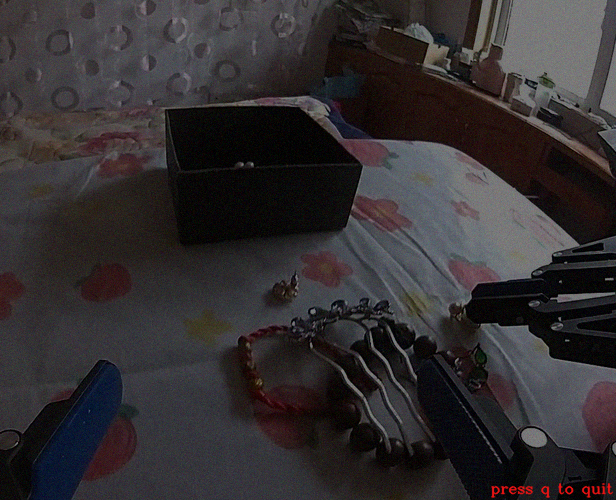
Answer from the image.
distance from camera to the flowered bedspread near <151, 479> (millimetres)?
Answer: Looks like 120 mm.
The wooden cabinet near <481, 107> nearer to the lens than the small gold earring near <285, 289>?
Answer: No
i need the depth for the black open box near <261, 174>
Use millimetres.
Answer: Approximately 227 mm.
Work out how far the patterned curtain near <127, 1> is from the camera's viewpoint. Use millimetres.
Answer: Somewhere near 1411 mm.
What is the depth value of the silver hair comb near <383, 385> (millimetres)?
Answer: It's roughly 178 mm from the lens.
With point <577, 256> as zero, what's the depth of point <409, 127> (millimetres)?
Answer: Roughly 1520 mm.
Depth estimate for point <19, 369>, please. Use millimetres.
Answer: Depth: 140 mm.
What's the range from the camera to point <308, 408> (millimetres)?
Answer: The camera is 162 mm from point <308, 408>.
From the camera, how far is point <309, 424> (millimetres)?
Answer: Looks like 157 mm.
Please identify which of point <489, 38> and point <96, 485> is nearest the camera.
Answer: Point <96, 485> is closest.
